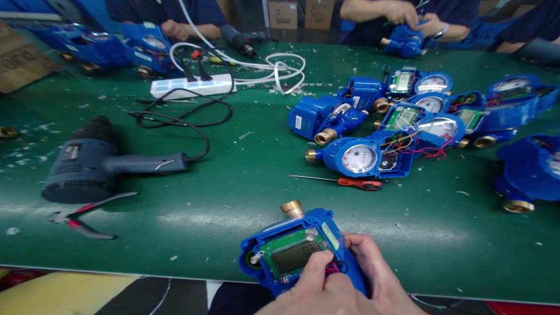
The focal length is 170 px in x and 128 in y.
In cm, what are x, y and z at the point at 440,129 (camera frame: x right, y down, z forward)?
(31.5, -7.3, 31.4)

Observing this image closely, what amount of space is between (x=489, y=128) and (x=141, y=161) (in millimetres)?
720

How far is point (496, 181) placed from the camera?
291 mm

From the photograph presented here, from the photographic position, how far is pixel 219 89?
0.571 meters

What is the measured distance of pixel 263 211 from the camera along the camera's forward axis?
30.1 centimetres

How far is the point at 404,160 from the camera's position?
0.288m

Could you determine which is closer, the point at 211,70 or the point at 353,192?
the point at 353,192

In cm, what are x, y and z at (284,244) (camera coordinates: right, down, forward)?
(0.5, 11.2, 15.6)

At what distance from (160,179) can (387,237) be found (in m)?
0.444

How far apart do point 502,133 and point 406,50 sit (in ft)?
2.186

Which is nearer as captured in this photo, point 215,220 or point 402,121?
point 215,220

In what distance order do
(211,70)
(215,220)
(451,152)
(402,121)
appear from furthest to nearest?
(211,70), (451,152), (402,121), (215,220)

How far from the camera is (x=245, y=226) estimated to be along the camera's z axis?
0.934 ft

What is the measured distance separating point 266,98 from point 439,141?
48.0cm

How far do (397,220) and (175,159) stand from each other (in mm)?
433

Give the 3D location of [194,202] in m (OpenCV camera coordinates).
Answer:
(-0.153, 0.111, 0.326)

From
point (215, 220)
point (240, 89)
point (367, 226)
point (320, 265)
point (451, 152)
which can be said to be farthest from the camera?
point (240, 89)

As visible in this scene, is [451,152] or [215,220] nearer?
[215,220]

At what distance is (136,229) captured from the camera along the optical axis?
300 mm

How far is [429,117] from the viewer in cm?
31.5

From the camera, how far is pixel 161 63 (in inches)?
25.11

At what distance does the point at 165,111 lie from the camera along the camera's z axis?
535 mm

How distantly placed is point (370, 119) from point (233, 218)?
44.5 centimetres
